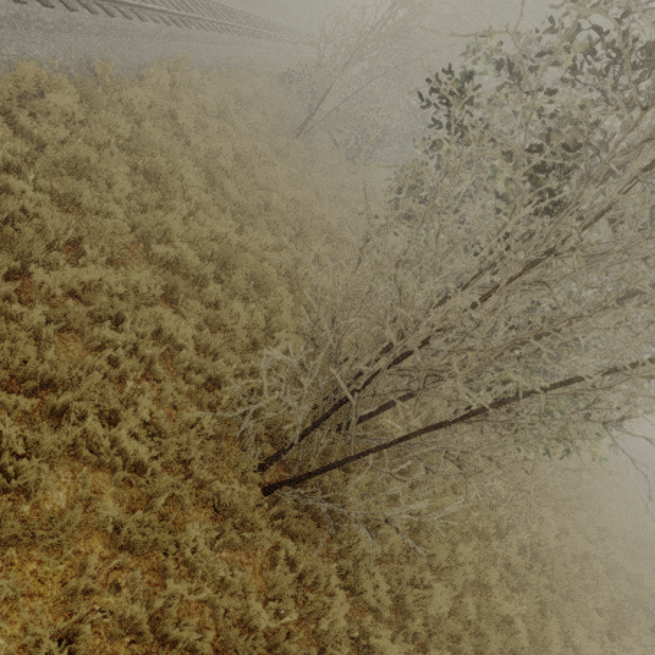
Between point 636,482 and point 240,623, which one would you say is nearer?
point 240,623

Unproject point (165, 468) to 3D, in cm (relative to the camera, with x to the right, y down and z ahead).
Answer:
(-216, 188, 589)

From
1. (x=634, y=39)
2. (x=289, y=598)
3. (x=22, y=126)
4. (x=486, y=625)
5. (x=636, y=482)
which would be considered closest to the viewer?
(x=289, y=598)

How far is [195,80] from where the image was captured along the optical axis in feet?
51.8

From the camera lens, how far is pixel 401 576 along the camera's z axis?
689 cm

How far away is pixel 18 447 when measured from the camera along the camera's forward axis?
4.43 meters

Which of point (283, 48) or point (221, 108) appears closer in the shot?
point (221, 108)

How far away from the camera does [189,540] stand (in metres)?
5.24

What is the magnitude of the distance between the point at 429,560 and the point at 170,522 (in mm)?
4886

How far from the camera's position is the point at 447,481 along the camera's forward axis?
10.3 metres

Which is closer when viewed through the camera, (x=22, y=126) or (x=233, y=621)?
(x=233, y=621)

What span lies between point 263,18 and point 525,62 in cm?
2638

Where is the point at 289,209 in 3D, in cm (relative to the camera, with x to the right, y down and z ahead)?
(-124, -363, 1504)

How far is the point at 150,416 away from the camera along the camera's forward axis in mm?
6301

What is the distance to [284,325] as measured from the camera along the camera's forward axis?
31.6 feet

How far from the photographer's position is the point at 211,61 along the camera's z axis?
19.2 meters

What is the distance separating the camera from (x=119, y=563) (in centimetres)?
469

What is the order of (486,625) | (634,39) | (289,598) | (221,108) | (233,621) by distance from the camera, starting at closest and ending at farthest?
(233,621), (289,598), (634,39), (486,625), (221,108)

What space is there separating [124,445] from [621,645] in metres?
12.6

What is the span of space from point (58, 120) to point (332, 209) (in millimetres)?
9670

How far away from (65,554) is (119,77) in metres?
12.2

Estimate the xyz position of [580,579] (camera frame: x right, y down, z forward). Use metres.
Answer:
(6.72, 6.73, 11.84)

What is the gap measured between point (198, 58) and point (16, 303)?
15.6 meters
